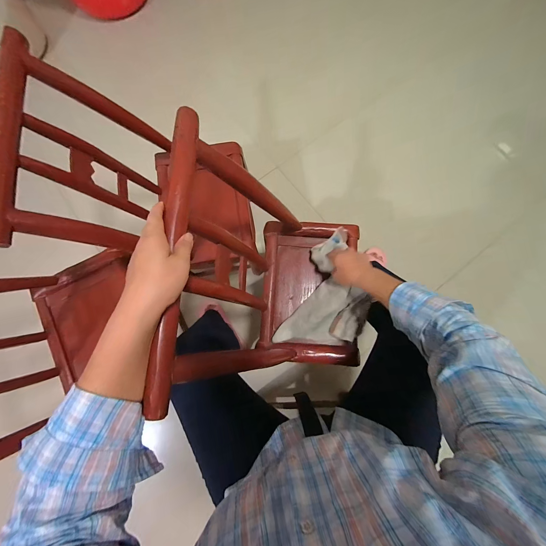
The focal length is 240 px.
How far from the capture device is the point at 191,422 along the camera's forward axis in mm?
462

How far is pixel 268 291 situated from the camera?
0.631 m

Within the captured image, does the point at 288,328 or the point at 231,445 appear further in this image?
the point at 288,328

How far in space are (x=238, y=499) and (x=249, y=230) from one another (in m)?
0.555

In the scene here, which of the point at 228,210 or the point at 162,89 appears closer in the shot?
the point at 228,210

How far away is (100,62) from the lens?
1.244 metres

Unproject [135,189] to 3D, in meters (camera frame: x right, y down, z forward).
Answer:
(-0.342, -0.208, 0.595)

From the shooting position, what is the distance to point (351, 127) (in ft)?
3.901

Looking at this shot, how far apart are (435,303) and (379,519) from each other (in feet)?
0.981

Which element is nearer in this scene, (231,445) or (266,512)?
(266,512)

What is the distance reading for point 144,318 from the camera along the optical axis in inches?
9.88

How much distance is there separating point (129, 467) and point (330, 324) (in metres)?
0.459

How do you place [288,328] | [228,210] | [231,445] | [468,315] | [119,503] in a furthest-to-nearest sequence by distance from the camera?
[228,210]
[288,328]
[231,445]
[468,315]
[119,503]

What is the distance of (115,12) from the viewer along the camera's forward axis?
1.189 m

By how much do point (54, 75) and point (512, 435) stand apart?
32.04 inches

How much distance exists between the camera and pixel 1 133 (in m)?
0.375

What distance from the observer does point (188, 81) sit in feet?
4.372

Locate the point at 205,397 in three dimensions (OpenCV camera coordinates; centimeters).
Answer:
(-14.0, 25.7, 49.2)

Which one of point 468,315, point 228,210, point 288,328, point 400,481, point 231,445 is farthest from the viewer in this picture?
point 228,210

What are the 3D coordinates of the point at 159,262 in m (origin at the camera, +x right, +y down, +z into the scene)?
(-0.127, -0.012, 0.266)

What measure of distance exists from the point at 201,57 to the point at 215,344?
1.519 meters

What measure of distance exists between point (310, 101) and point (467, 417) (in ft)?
4.649

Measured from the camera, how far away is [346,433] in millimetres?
288
